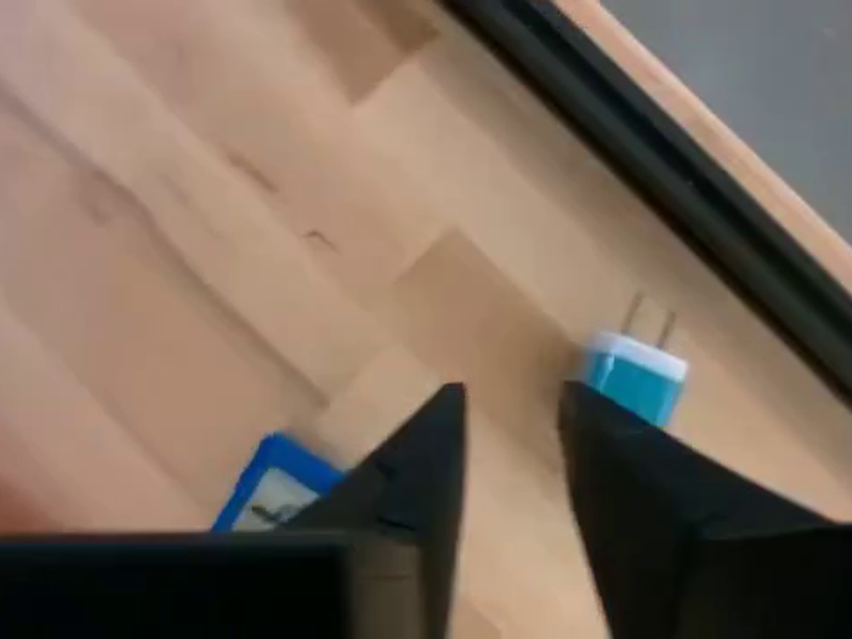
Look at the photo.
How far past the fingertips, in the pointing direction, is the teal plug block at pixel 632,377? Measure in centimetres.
6.2 centimetres in the pointing direction.
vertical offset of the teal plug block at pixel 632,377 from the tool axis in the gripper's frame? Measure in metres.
It's 0.024 metres down in the gripper's frame.
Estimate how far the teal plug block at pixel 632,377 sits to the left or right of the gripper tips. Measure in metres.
Around 0.039 metres to the right.
